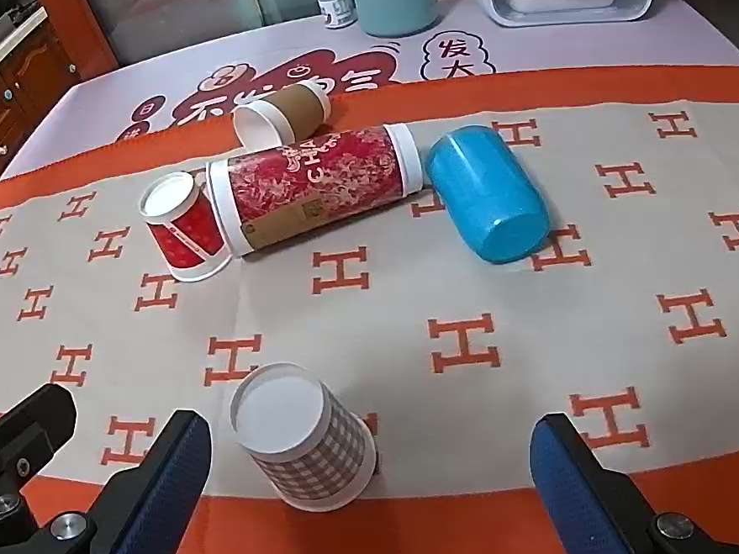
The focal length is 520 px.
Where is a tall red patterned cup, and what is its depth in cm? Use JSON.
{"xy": [279, 194], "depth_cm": 38.9}
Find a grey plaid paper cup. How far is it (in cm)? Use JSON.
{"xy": [298, 433], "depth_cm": 24.6}
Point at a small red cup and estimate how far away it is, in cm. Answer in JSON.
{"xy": [176, 209], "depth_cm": 38.8}
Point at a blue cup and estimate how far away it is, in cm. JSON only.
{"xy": [498, 213], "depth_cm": 35.0}
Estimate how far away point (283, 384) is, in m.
0.265
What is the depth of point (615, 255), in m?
0.368
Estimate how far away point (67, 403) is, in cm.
13.8
